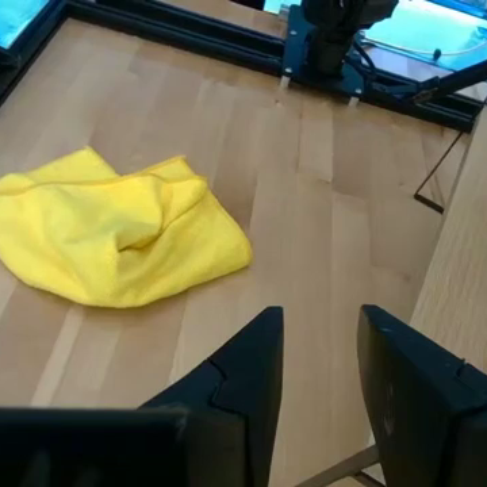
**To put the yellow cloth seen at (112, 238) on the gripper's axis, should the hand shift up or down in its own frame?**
Down

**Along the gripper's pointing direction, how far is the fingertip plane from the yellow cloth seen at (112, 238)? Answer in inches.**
9.2 in

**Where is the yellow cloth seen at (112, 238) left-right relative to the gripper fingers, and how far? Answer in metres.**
Left: 0.146 m

